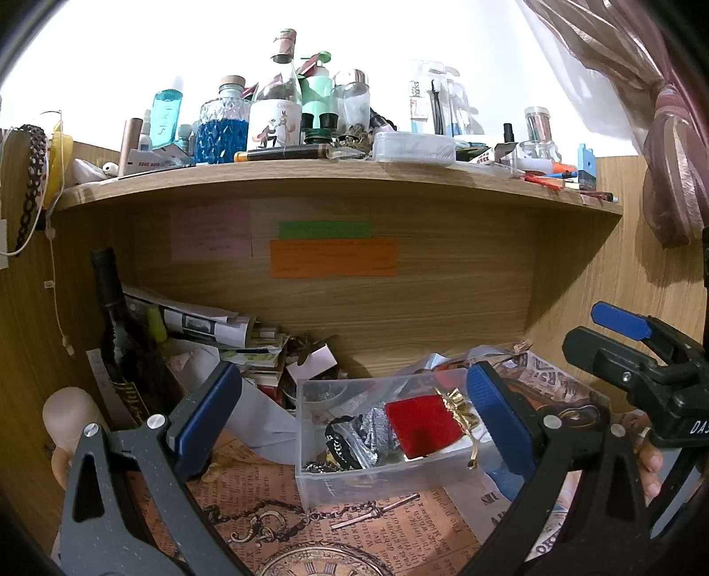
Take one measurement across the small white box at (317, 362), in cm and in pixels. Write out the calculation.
Physical span ~ 7.1 cm
Endpoints: (291, 377), (332, 354)
Span in pixels = sqrt((332 - 291)**2 + (377 - 354)**2) = 47 px
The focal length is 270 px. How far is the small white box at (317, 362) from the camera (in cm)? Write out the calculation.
Distance = focal length * physical span / span in pixels = 270 * 7.1 / 47 = 40.8 cm
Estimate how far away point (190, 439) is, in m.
0.061
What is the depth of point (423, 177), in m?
0.204
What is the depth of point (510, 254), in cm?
47.2
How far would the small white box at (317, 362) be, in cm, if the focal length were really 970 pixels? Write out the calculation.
Distance = focal length * physical span / span in pixels = 970 * 7.1 / 47 = 146.5 cm
